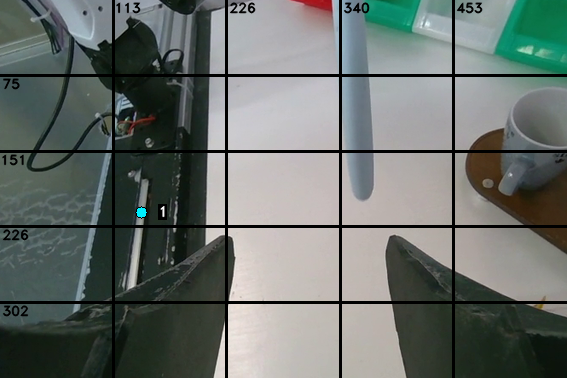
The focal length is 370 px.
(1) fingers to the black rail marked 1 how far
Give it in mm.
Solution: 417 mm
